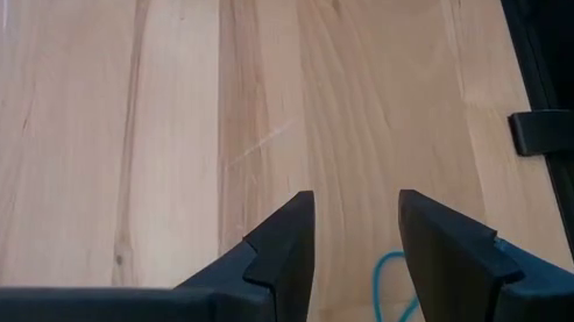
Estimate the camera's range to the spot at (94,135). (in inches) Estimated at 7.8 inches.
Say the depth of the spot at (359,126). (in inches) Somewhere near 8.1 inches.
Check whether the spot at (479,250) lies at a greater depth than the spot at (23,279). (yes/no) No.
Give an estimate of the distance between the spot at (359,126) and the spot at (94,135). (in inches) Straight line: 5.4 inches.
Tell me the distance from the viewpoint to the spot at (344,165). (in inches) Its depth is about 7.8 inches.
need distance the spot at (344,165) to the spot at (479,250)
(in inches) About 5.3 inches apart.
